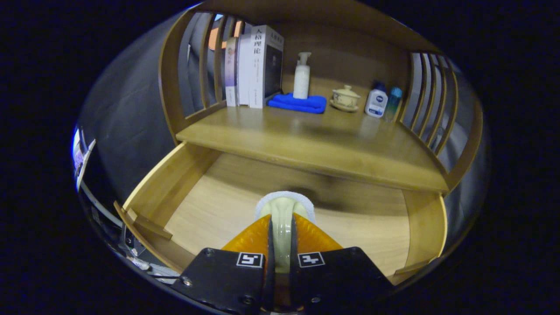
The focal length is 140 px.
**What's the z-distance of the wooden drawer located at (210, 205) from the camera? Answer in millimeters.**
232 millimetres.

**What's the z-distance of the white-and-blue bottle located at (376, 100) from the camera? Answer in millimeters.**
328 millimetres.

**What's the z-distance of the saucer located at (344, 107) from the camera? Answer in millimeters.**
345 millimetres.

